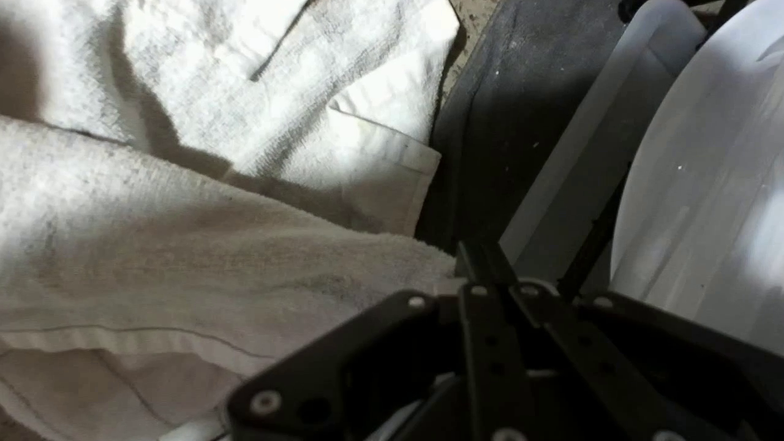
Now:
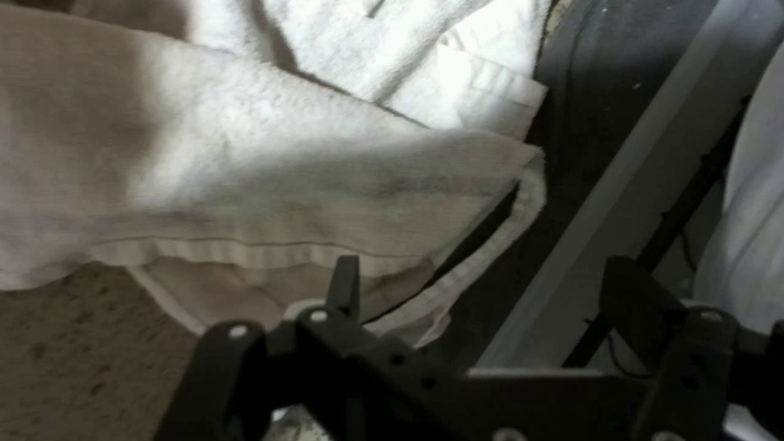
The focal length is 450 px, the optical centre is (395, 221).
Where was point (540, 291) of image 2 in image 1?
hidden
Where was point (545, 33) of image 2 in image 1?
[441, 94]
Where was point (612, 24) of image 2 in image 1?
[507, 85]
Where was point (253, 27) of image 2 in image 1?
[111, 98]
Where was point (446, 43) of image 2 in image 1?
[336, 106]
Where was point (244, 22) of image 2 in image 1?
[99, 93]
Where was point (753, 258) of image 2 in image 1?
hidden
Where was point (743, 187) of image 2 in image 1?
[625, 261]
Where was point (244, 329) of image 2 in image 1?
on the gripper
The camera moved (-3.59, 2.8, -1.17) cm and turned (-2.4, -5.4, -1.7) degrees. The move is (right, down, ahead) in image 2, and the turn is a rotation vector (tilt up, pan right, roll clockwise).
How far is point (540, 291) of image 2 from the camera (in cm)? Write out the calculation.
Same point in image 1: hidden, so can't triangulate
Depth by eye: about 28.3 cm
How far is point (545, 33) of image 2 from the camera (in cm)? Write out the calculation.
Same point in image 1: (441, 94)
Lens distortion: small
With the camera's turn undone = (441, 94) rotated by (2.4, 5.4, 1.7) degrees = (489, 73)
Parallax in x = 489 - 545 = -56 px
Pixels from centre = 489 - 395 = 94 px
Depth = (focal length * move right - pixels from centre * move ahead) / parallax = (450 * (-3.59) - 94 * (-1.17)) / (-56) = (-1615.5 - (-109.98)) / (-56) = -1505.52 / (-56) = 26.9 cm
